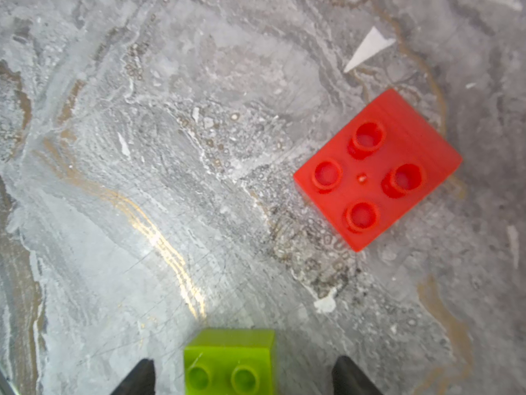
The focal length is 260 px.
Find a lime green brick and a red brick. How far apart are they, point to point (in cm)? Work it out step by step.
Lime green brick: at (230, 390), depth ≈ 9.0 cm
Red brick: at (378, 169), depth ≈ 8.3 cm
Difference across the image ≈ 8.3 cm
Depth difference = 9.0 - 8.3 = 0.7 cm
Total distance = √(difference across the image² + depth difference²) = √(8.3² + 0.7²) = 8.3 cm
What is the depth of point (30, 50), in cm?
14.1
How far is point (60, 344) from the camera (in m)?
0.131
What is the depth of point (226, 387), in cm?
9.1
